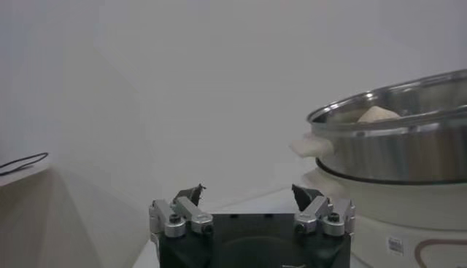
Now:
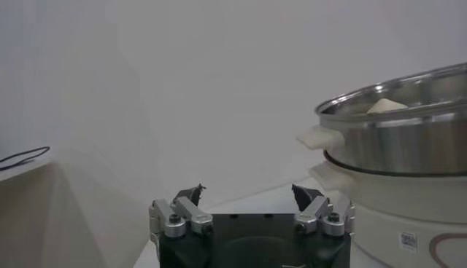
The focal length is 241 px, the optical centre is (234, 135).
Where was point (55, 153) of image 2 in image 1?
[53, 158]
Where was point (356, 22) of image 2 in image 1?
[350, 30]
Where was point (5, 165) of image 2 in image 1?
[4, 171]
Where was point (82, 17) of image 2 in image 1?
[81, 25]
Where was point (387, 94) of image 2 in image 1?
[378, 101]
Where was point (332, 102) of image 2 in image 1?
[324, 109]
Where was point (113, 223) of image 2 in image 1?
[111, 228]
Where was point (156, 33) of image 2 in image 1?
[154, 41]
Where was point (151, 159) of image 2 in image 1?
[148, 164]
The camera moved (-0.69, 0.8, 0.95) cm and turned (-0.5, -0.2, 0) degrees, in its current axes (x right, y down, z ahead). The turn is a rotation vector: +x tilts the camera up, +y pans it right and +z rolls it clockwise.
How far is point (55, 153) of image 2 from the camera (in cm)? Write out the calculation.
Same point in image 1: (53, 158)
Lens distortion: small
Corrected for the turn = (53, 158) rotated by (0.5, 0.2, 0) degrees = (54, 156)
Parallax in y = 156 − 153 = 3 px, too small to triangulate
Depth by eye ≈ 64.2 cm
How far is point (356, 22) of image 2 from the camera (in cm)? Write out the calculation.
Same point in image 1: (350, 30)
Lens distortion: small
Corrected for the turn = (350, 30) rotated by (0.5, 0.2, 0) degrees = (351, 27)
Parallax in x = 351 − 356 = -5 px, too small to triangulate
Depth by eye ≈ 59.1 cm
